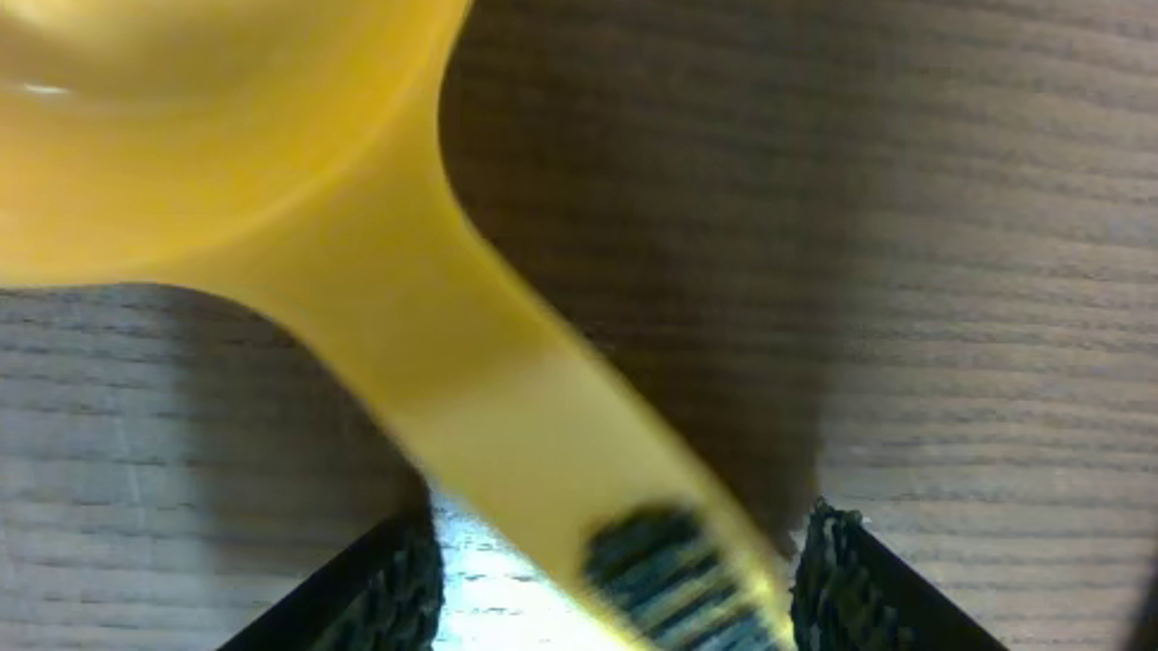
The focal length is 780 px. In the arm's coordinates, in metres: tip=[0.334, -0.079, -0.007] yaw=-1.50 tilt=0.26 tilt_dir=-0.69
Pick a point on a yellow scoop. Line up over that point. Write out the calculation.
Yellow scoop: pixel (156, 32)
Going straight down, the gripper lands at: (611, 566)
Offset right in the picture ≈ -0.044 m
Offset up in the picture ≈ 0.062 m
Picture right, in the arm's axes = (cos(yaw), sin(yaw)) = (cos(-1.50), sin(-1.50)) = (0.071, -0.997)
Picture up, in the arm's axes = (-sin(yaw), cos(yaw)) = (0.997, 0.071)
Move = offset right · picture right + offset up · picture up = -0.044 · (0.071, -0.997) + 0.062 · (0.997, 0.071) = (0.059, 0.048) m
Goal = tip + move = (0.334, -0.079) + (0.059, 0.048) = (0.393, -0.031) m
Distance to move = √(0.059² + 0.048²) = 0.076 m
Lined up to begin with (within 0.02 m)? 0.076 ≥ 0.02, so no
